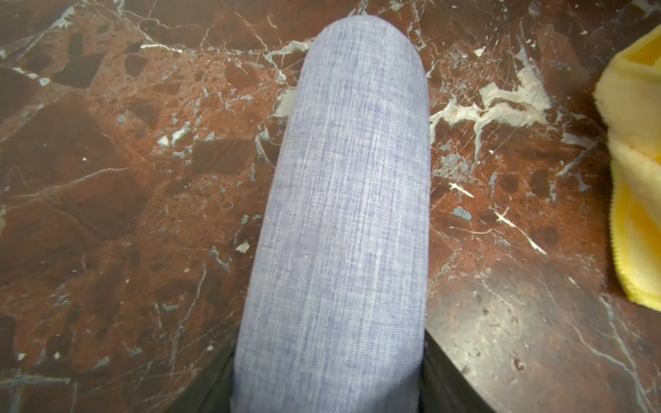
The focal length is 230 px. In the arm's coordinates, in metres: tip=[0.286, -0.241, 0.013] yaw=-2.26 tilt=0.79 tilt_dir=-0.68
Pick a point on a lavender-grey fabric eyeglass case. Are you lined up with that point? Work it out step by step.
Lavender-grey fabric eyeglass case: pixel (343, 200)
Going straight down, the gripper lands at: (330, 336)
Offset right in the image ≈ 0.004 m
Offset up in the image ≈ 0.044 m
Image right, in the arm's axes = (cos(yaw), sin(yaw)) = (cos(-2.26), sin(-2.26)) = (-0.636, -0.772)
Image up, in the arm's axes = (-sin(yaw), cos(yaw)) = (0.772, -0.636)
Move = offset right × image right + offset up × image up = 0.004 × (-0.636, -0.772) + 0.044 × (0.772, -0.636) = (0.031, -0.031) m
New position = tip + move = (0.286, -0.241) + (0.031, -0.031) = (0.317, -0.272) m
Distance to move = √(0.031² + (-0.031)²) = 0.044 m
Lined up (within 0.02 m)? 0.044 ≥ 0.02, so no
